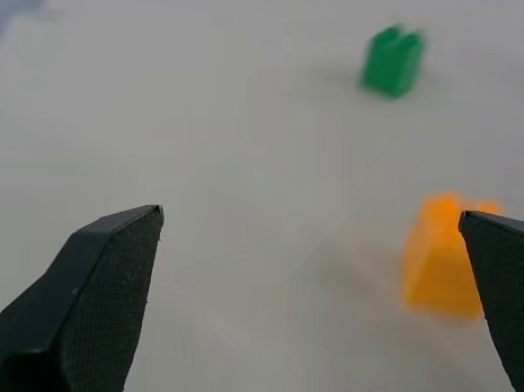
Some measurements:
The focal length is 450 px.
Cropping in from just one edge, from which edge, bottom or top, would the green cube at column 396, row 52 survive longer than the orange-yellow cube at column 428, row 288?
=> bottom
A curtain is lowered over the photo from its top edge. Which of the orange-yellow cube at column 428, row 288 or the green cube at column 396, row 52 gets covered first?
=> the green cube
To remove the orange-yellow cube at column 428, row 288 from the shot by discarding one half, right or left, which half goes?
=> right
Suppose a laser rangefinder on the camera measures both. Which reflection returns later, the orange-yellow cube at column 428, row 288 or the green cube at column 396, row 52?
=> the green cube
Does reaching the green cube at column 396, row 52 with the camera take a longer move than reaching the orange-yellow cube at column 428, row 288?
=> yes
Suppose the orange-yellow cube at column 428, row 288 gets nudged to the right in the picture; would it end up more centred?
=> no
